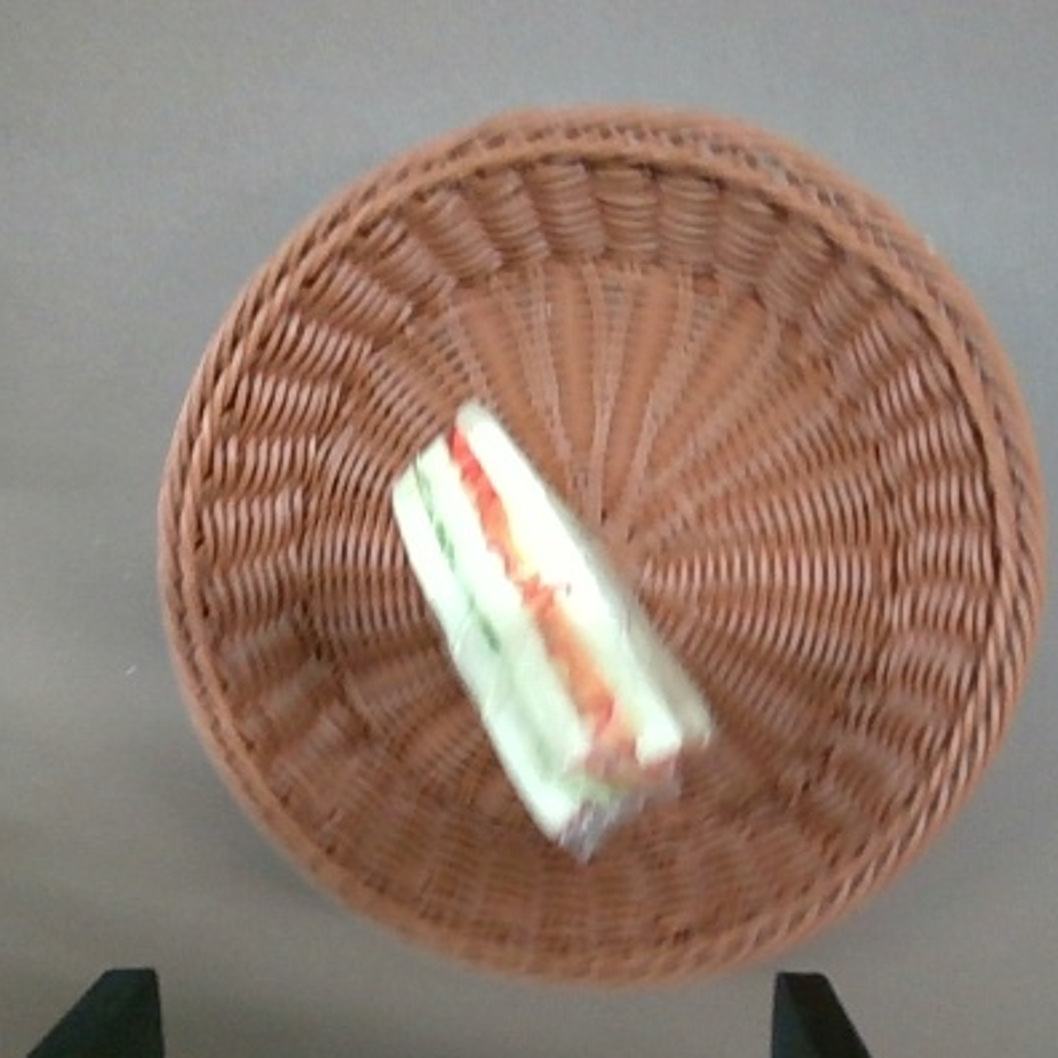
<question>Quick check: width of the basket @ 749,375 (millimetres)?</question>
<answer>about 292mm</answer>
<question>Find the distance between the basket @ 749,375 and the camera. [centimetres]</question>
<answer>about 36.8cm</answer>
